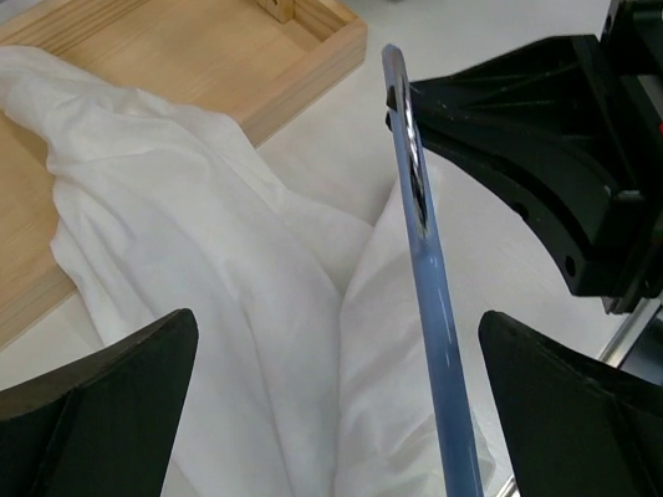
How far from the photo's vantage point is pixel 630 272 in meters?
0.156

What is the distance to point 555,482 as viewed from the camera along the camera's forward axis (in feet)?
0.312

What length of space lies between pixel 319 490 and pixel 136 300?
20.1cm

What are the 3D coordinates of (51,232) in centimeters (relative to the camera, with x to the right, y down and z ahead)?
(-24.9, -1.4, 43.8)

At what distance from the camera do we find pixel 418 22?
0.558m

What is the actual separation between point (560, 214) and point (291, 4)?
45.3cm

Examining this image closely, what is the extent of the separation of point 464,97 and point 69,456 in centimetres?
18.8

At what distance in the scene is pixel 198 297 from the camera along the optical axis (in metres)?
0.381

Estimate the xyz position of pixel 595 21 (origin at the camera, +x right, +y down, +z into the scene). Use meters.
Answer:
(0.317, -0.274, 0.573)

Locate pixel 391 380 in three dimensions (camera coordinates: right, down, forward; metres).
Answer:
(0.045, 0.100, 0.364)

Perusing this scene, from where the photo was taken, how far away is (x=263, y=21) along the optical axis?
1.781 ft

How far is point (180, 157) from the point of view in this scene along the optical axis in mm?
406

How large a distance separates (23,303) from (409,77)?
42.4 centimetres

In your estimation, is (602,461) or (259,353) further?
(259,353)

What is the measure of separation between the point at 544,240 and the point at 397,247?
0.742 ft

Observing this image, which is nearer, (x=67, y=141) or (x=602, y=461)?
(x=602, y=461)

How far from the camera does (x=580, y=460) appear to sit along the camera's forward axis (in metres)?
0.086

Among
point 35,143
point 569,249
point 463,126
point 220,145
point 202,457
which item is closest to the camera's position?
point 569,249

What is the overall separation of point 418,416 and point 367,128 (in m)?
0.289

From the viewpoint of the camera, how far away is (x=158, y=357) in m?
0.117

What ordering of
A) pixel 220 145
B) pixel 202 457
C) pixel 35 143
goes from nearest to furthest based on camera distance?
pixel 202 457 < pixel 220 145 < pixel 35 143

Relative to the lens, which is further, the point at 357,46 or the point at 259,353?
the point at 357,46

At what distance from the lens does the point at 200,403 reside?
389mm
